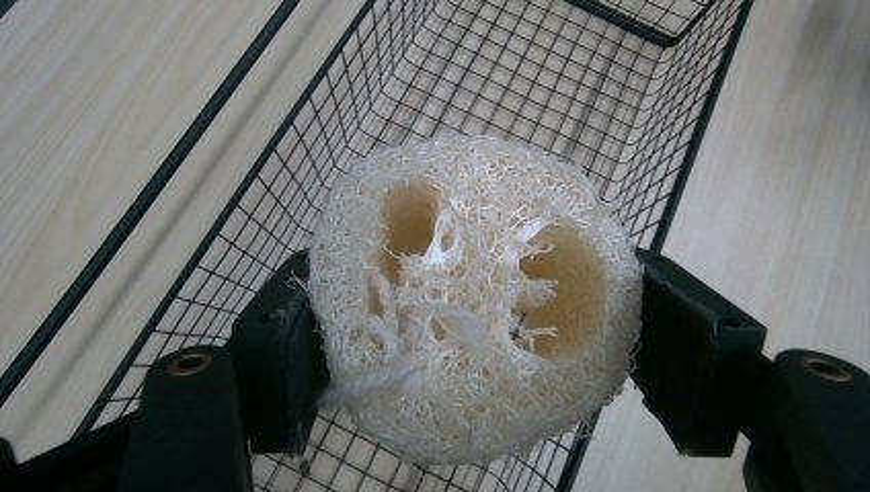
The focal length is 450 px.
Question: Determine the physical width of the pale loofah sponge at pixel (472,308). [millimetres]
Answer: The pale loofah sponge at pixel (472,308): about 53 mm.

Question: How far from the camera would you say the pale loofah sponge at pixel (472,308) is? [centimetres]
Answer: Roughly 6.7 cm from the viewpoint.

